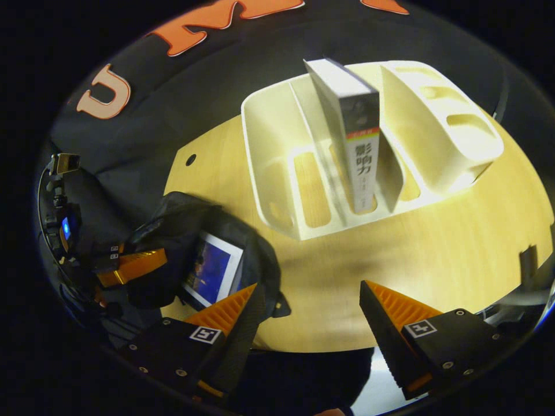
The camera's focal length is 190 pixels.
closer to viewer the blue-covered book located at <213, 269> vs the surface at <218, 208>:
the blue-covered book located at <213, 269>
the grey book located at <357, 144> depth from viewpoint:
0.132 m
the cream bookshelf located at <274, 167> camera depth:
0.309 m
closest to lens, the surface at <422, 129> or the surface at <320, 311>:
the surface at <422, 129>
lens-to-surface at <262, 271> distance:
0.293 m
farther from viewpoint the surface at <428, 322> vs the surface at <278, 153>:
the surface at <278, 153>
